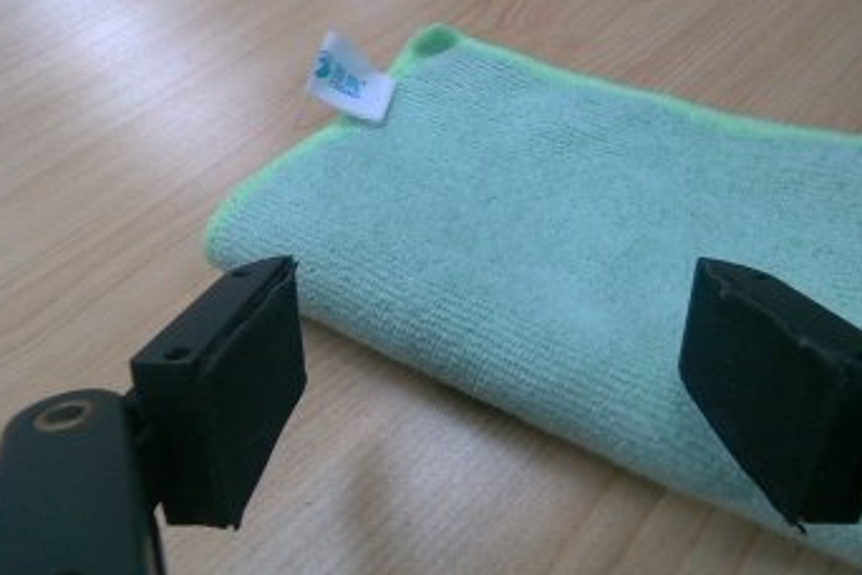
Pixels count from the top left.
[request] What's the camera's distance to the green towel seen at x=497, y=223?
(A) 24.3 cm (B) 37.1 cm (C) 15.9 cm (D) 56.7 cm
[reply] C
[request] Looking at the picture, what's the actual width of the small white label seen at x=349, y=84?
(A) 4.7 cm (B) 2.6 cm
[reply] B
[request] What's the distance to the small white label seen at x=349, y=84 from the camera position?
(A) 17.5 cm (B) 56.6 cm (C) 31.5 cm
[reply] A
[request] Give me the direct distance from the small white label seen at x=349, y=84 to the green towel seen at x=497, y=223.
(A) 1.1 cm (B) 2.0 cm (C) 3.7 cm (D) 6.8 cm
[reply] D
